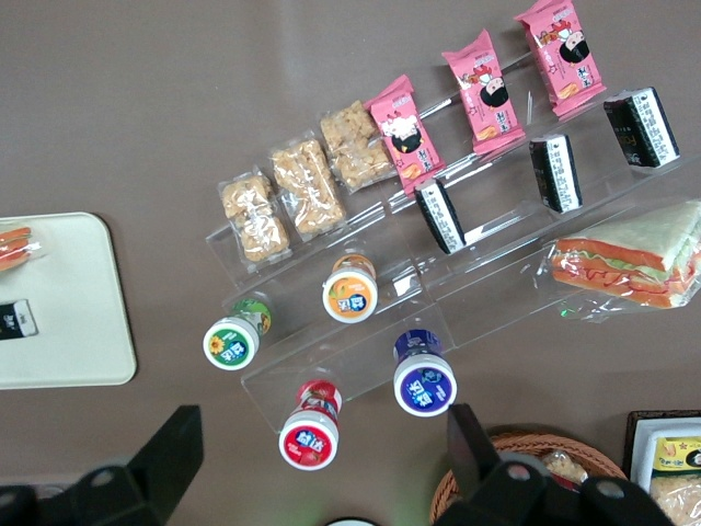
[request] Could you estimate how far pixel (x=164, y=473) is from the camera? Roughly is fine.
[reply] Looking through the camera, pixel (x=164, y=473) is about 111 mm away.
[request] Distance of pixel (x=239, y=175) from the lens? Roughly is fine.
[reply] The camera sees pixel (x=239, y=175) at a depth of 545 mm.
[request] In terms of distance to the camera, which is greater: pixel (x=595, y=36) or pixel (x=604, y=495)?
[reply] Of the two, pixel (x=595, y=36) and pixel (x=604, y=495), the farther is pixel (x=595, y=36).
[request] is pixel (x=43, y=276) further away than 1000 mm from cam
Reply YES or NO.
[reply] NO
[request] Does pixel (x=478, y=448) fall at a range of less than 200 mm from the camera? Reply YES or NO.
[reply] YES
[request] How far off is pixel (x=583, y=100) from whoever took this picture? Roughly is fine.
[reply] From the lens, pixel (x=583, y=100) is about 466 mm away.
